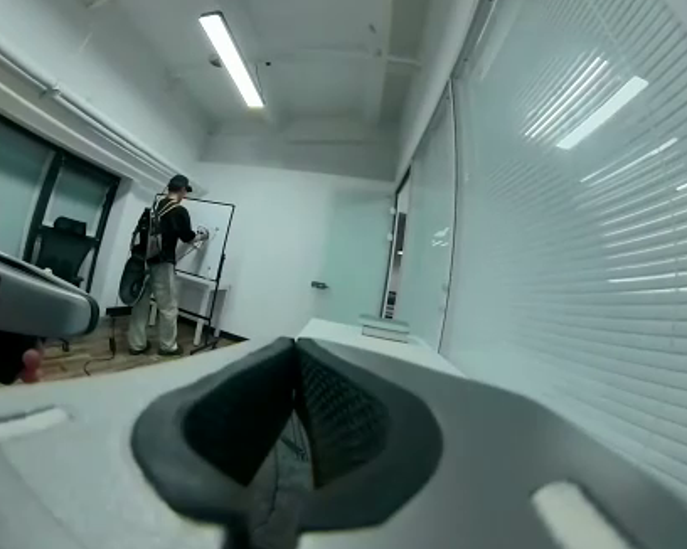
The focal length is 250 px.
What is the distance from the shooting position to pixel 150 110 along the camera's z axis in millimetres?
2134

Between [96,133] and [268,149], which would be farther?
[268,149]

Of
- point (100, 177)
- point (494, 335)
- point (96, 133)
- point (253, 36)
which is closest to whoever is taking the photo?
point (494, 335)

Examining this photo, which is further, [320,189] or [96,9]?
[320,189]

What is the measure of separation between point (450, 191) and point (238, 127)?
365.3 cm

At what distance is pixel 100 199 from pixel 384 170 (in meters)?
3.901

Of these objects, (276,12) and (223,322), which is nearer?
(276,12)

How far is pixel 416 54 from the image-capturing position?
2.062 metres

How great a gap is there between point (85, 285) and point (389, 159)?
174.04 inches

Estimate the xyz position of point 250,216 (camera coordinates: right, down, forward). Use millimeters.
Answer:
(-1309, -791, 3346)

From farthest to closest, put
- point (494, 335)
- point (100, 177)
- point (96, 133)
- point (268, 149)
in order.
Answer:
1. point (268, 149)
2. point (100, 177)
3. point (96, 133)
4. point (494, 335)

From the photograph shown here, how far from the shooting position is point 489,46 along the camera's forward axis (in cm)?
75.3

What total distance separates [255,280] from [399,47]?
330.8cm

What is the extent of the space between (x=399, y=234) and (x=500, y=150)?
239.4 cm

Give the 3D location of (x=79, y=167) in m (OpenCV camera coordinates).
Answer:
(-3.046, -1.083, 1.820)

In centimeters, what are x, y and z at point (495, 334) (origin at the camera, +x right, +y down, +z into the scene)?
(47.0, 19.7, 76.9)

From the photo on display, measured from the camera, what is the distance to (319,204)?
3309 millimetres

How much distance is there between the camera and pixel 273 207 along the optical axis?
3.336 metres

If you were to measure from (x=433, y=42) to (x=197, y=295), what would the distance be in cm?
374.3

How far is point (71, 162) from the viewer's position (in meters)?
1.689

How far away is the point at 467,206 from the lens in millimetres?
1079

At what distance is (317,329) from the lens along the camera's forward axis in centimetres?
125.7

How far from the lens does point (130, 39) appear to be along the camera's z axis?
4.553 feet
